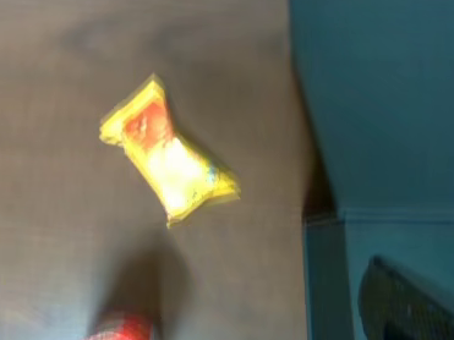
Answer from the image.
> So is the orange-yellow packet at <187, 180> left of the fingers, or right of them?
Right
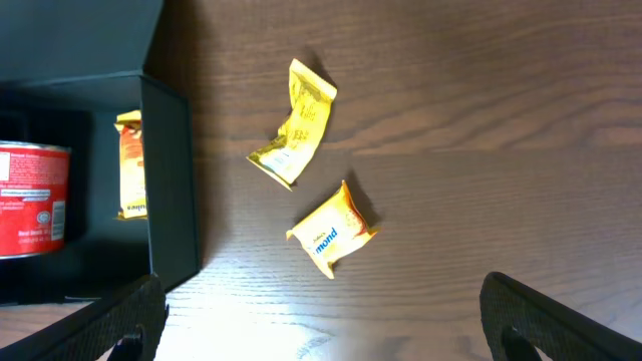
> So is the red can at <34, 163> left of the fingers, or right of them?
Left
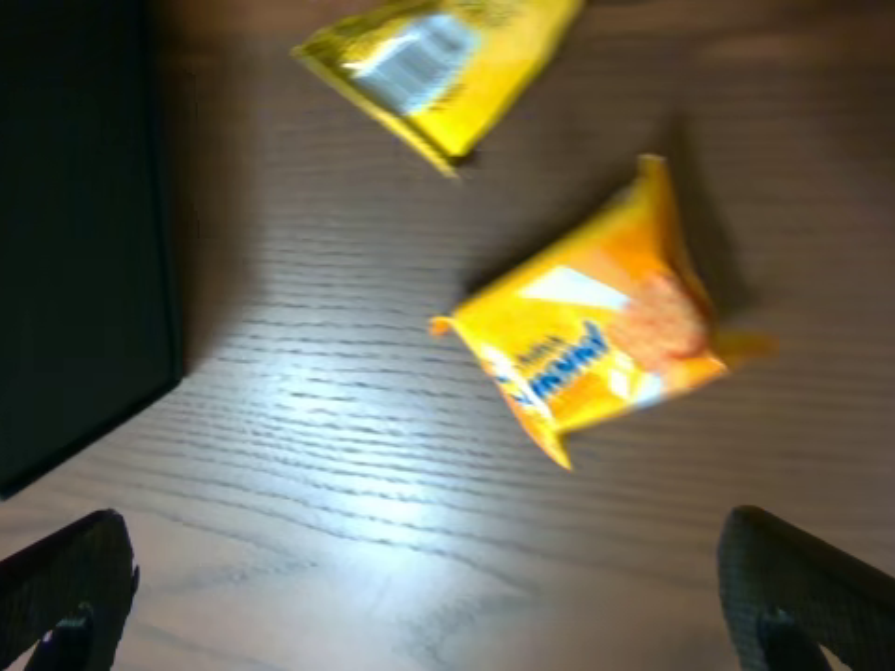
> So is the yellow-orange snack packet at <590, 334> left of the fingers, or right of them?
Right
